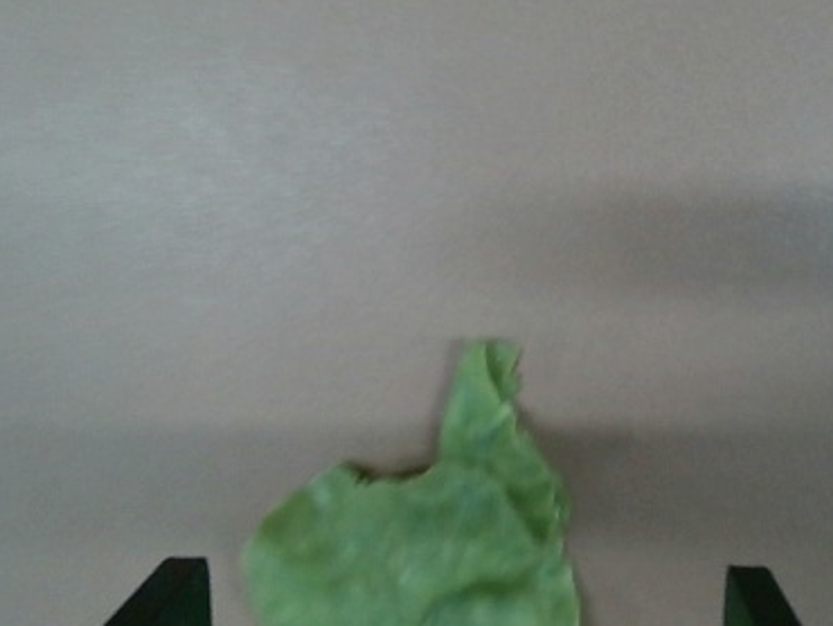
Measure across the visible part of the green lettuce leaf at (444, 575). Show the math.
Actual size ≈ 10.1 cm
Edge pixels: (248, 594), (569, 563)
Size in pixels = √((569 − 248)² + (594 − 563)²) = 322 px
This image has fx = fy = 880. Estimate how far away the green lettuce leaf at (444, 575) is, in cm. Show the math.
Distance from the camera = focal length × actual size / size in pixels = 880 × 10.1 / 322 = 27.6 cm
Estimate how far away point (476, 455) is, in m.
0.267
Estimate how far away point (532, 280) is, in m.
0.268
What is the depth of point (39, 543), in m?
0.273
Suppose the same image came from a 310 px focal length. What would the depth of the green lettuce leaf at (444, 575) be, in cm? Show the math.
Distance from the camera = focal length × actual size / size in pixels = 310 × 10.1 / 322 = 9.7 cm
